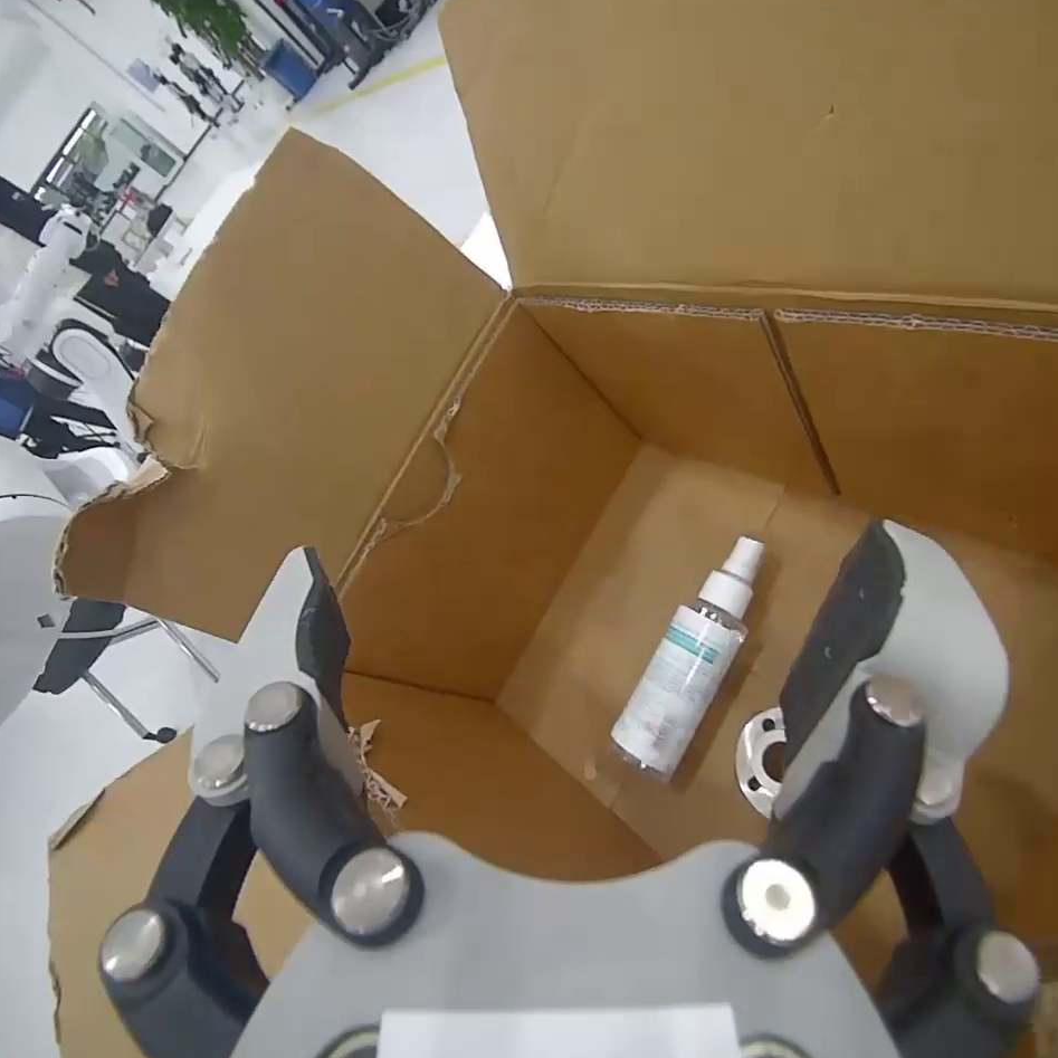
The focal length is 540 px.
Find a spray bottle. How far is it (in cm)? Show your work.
Location: (684, 675)
Edge pixels: (663, 634), (728, 669)
Apparent size = √((728 − 663)² + (669 − 634)²) = 74 px
Real size ≈ 3.9 cm
Depth = focal length × real size ÷ apparent size = 540 × 3.9 ÷ 74 = 28.5 cm
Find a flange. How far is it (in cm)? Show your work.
Location: (760, 746)
Edge pixels: (753, 808), (763, 712)
Apparent size = √((763 − 753)² + (808 − 712)²) = 97 px
Real size ≈ 4.7 cm
Depth = focal length × real size ÷ apparent size = 540 × 4.7 ÷ 97 = 26.2 cm
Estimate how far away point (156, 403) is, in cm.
22.3
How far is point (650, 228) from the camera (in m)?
0.19
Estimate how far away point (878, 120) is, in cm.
12.5
